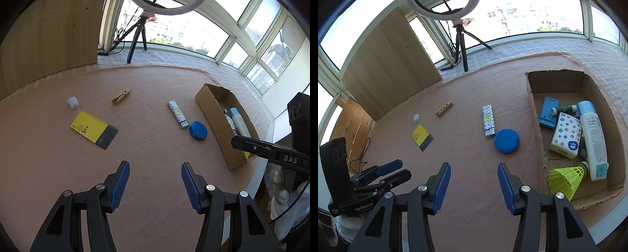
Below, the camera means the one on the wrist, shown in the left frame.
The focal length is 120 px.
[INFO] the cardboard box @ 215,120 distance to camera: 29.9 cm.
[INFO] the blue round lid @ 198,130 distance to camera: 28.1 cm.
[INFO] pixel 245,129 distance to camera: 29.6 cm.
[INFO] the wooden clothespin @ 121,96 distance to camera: 26.1 cm.
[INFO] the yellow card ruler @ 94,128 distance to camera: 21.1 cm.
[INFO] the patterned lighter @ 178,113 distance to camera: 29.0 cm.
